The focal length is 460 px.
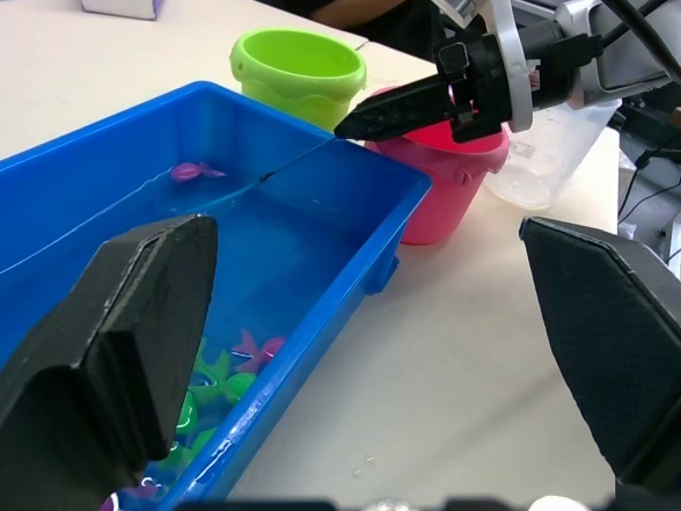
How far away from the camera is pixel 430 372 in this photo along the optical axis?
0.917 feet

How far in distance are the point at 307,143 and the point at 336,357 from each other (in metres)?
0.151

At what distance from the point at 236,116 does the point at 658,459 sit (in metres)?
0.328

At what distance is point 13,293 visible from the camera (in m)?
0.242

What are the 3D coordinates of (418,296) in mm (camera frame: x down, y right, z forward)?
(29, 54, 322)

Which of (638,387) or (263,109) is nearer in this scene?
(638,387)

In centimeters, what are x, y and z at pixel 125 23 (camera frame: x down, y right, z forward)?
(-31.3, -29.1, 61.0)

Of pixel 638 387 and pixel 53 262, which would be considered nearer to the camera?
pixel 638 387

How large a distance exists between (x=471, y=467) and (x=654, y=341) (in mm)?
206

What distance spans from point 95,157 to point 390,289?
0.206 m

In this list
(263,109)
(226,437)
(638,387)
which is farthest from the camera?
(263,109)

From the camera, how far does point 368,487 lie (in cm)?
22.0

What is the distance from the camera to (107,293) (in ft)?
0.200

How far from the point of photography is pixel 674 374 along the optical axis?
5.8 centimetres

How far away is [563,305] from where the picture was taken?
0.083 metres

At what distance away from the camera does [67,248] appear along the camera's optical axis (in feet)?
0.892

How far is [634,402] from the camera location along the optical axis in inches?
2.55
